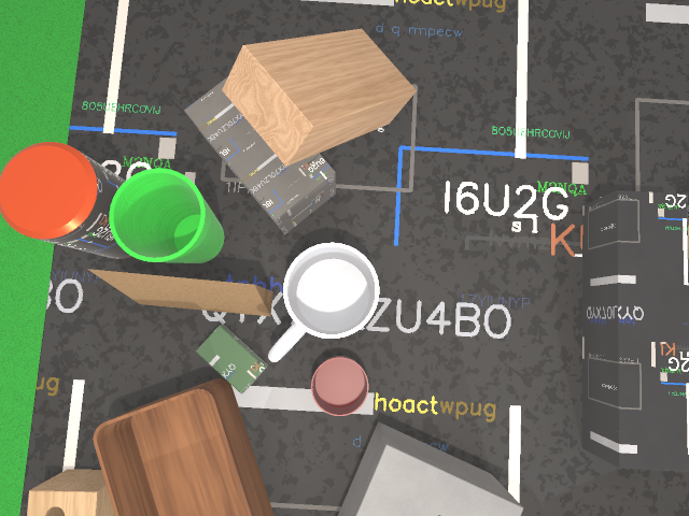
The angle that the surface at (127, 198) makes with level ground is 84 deg.
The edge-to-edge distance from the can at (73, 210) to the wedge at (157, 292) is 22 millimetres.
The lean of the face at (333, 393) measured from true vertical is 90 deg.
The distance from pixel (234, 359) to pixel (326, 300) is 92 millimetres.
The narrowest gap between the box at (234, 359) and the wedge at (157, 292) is 11 millimetres.
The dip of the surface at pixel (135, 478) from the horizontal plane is 90 deg.
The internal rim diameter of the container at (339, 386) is 44 millimetres.
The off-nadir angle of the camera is 7 deg.
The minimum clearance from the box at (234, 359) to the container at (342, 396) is 41 millimetres.
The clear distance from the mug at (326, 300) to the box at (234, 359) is 19 millimetres.
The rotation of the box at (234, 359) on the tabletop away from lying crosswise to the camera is 42 deg.
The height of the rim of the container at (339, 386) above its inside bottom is 27 millimetres.
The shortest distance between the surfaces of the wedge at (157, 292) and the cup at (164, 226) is 9 millimetres.
